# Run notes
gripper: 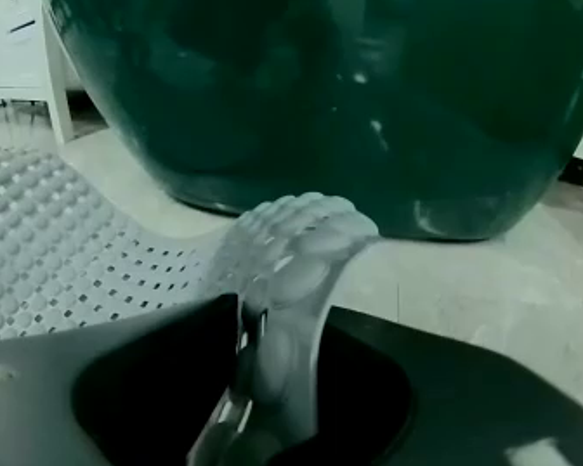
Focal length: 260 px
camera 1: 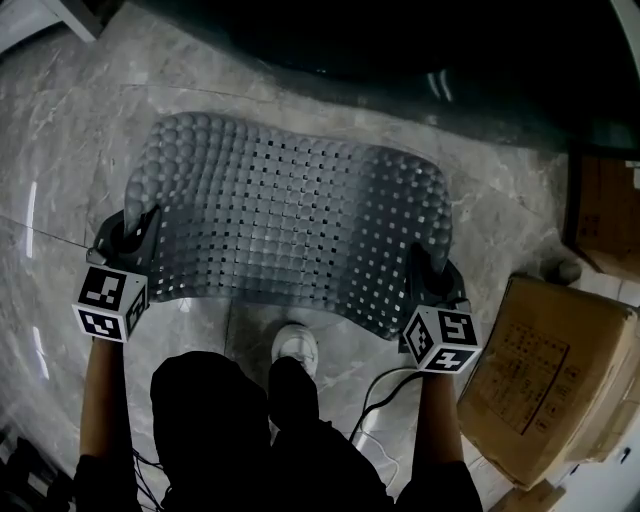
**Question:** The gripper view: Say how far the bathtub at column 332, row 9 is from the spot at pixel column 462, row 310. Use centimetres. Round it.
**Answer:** 39

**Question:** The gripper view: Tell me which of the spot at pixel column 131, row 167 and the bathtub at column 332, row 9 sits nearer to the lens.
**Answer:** bathtub at column 332, row 9

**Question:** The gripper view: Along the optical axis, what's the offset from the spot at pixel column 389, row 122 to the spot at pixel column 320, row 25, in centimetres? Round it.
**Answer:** -8

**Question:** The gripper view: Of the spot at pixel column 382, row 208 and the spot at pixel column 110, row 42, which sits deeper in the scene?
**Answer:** spot at pixel column 382, row 208

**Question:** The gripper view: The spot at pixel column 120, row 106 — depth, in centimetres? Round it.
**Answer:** 30

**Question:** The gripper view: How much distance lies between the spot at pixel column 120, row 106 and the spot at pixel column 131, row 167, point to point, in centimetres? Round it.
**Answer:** 31

